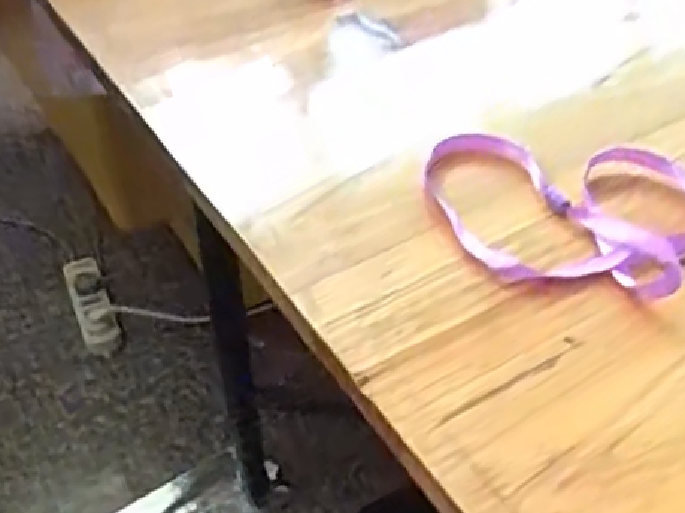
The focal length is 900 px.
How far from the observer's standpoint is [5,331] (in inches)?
56.99

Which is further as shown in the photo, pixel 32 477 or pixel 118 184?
pixel 32 477

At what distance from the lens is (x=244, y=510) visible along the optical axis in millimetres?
1182

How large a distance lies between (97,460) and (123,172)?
16.84 inches

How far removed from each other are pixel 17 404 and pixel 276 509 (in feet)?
1.411

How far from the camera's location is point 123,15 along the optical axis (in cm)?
67.7

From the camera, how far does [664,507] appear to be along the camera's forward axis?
1.089 feet

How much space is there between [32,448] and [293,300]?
0.965 m

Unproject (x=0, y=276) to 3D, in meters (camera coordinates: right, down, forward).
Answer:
(-0.572, 0.034, 1.505)

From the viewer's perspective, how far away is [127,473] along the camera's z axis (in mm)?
1217

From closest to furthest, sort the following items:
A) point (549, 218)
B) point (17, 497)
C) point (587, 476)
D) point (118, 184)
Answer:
point (587, 476) → point (549, 218) → point (118, 184) → point (17, 497)

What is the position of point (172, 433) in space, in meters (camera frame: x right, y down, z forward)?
(-0.236, 0.246, 1.250)

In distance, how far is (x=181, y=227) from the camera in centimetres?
117.1

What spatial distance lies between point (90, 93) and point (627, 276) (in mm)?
646

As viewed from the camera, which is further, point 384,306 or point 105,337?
point 105,337

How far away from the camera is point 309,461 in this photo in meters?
1.214

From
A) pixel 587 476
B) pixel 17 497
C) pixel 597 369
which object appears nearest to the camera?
pixel 587 476

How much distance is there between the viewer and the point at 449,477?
0.342 metres

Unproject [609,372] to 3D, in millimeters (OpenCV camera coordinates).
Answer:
(113, 49, 379)

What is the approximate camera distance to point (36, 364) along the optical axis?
4.502ft

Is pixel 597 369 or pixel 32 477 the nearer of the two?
pixel 597 369

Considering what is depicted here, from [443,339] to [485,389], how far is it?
0.108 ft
